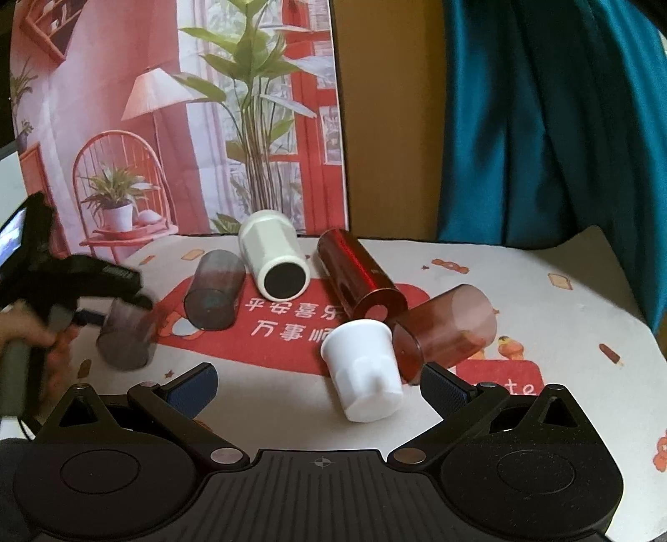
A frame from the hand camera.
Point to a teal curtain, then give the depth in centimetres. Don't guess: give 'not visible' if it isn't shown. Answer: [542, 125], 30.7 cm
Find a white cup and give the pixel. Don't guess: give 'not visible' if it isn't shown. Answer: [363, 371]
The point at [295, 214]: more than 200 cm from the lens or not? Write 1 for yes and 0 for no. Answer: 0
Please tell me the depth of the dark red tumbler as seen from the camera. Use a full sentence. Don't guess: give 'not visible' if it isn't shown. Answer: The depth of the dark red tumbler is 33.9 cm.
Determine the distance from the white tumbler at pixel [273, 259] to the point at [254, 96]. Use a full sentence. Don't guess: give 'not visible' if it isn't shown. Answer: The distance separating the white tumbler at pixel [273, 259] and the point at [254, 96] is roughly 50.0 cm.
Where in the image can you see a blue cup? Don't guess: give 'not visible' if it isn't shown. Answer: not visible
